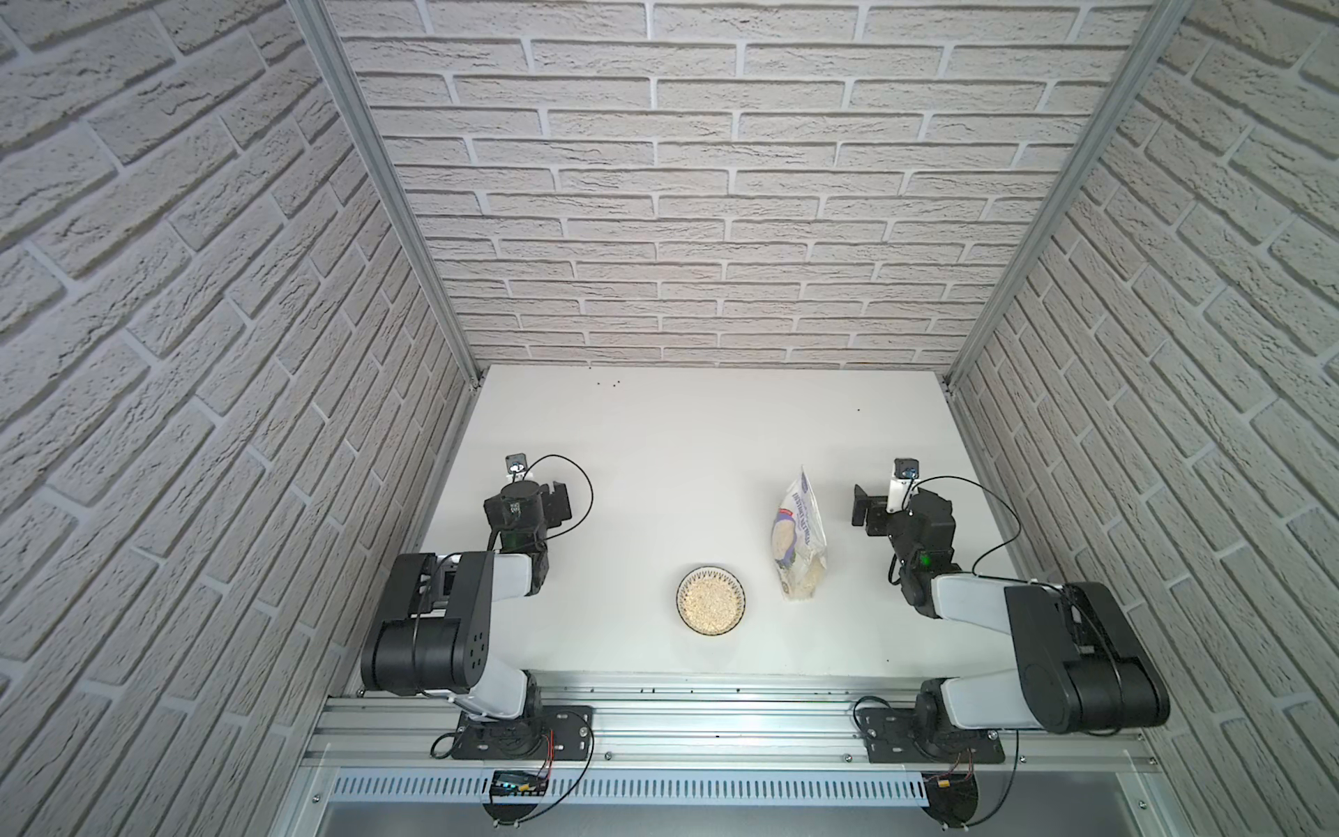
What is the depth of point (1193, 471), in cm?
66.8
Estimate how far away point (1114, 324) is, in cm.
79.6
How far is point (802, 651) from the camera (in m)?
0.85
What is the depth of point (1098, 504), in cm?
82.7
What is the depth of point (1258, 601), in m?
0.59
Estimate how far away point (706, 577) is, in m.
0.87
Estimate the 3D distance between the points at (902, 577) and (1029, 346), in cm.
59.3
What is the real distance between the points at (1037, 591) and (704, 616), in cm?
48.7
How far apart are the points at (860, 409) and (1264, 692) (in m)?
0.73
